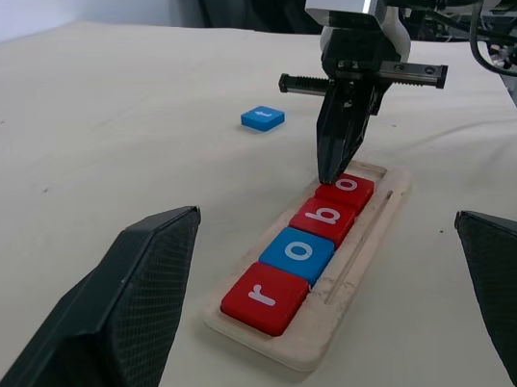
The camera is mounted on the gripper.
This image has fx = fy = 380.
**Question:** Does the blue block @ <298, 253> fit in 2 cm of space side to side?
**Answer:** no

